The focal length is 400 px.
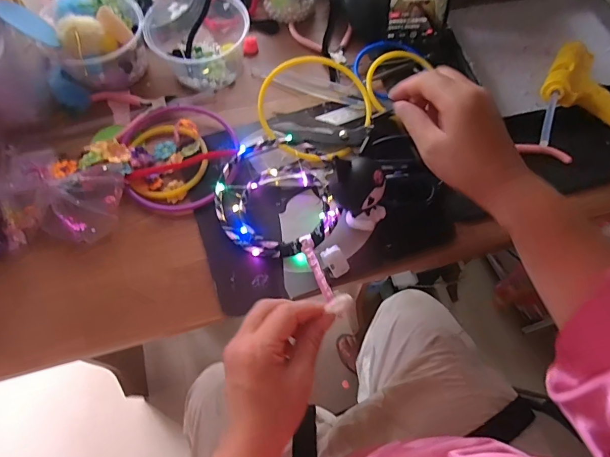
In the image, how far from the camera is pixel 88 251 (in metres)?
0.391

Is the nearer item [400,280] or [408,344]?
[408,344]

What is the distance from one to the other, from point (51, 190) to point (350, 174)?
0.948 ft

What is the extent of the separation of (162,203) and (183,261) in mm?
66

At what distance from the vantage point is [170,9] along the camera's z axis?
20.58 inches

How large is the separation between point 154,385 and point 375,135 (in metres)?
0.867

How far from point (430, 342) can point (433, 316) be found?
0.049 metres

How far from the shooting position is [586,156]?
463 millimetres

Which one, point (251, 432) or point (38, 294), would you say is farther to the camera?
point (38, 294)

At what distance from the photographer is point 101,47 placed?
428mm

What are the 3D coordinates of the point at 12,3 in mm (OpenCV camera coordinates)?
(-282, -217, 391)

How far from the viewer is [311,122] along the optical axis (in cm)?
44.6

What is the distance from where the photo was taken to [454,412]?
522 millimetres

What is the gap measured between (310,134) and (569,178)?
32.4cm

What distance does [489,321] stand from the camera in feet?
3.092

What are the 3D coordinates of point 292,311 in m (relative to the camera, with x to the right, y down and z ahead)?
(-0.009, 0.062, 0.296)

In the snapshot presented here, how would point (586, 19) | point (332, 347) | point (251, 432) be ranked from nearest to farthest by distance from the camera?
point (251, 432) → point (586, 19) → point (332, 347)

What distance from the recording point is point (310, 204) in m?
0.416

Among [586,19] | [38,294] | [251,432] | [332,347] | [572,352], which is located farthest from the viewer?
[332,347]

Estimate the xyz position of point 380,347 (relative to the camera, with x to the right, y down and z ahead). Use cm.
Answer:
(11.9, 18.7, 62.1)

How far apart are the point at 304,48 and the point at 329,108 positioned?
10.6cm

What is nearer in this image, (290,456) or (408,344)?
(290,456)

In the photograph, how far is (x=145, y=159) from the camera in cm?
42.7
